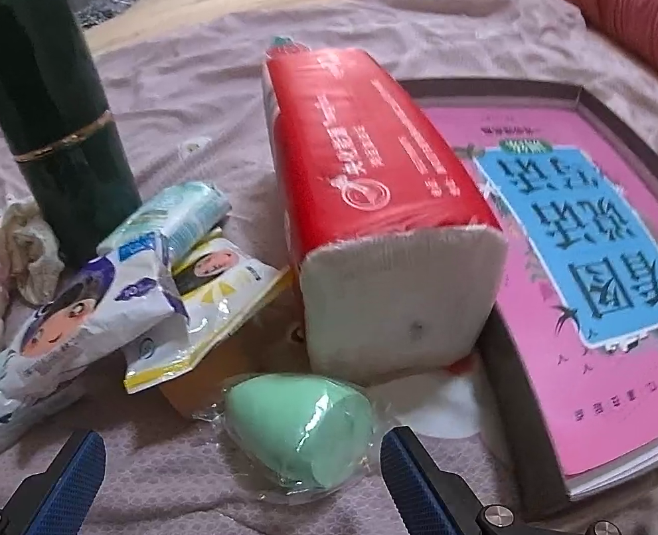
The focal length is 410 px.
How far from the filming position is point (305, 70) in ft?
0.702

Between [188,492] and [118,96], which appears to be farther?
[118,96]

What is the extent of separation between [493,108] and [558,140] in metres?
0.063

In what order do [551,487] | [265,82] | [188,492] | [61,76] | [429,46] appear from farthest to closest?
1. [429,46]
2. [265,82]
3. [61,76]
4. [188,492]
5. [551,487]

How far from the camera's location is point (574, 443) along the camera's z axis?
0.479 feet

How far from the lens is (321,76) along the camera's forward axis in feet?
0.674

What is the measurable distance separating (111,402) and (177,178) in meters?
0.189

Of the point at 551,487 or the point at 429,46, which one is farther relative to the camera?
the point at 429,46

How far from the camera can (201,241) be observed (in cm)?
23.7

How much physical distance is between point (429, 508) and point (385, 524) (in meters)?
0.072

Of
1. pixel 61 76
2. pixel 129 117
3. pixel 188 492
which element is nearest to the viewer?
pixel 188 492

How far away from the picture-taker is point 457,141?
0.292 metres

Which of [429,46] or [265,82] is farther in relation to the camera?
[429,46]

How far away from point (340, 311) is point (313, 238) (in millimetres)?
30

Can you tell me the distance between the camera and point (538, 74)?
391 mm

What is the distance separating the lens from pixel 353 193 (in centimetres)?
13.5

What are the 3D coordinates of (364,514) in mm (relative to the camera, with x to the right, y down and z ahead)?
(18, 94, 139)

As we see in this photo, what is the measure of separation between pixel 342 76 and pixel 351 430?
172 mm

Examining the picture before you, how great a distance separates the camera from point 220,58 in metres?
0.465

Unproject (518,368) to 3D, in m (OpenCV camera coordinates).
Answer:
(0.077, 0.037, 0.148)

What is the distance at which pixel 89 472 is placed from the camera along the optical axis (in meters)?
0.086

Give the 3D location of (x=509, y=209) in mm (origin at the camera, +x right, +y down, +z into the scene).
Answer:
(117, -40, 244)

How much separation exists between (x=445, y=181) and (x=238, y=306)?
0.091 metres
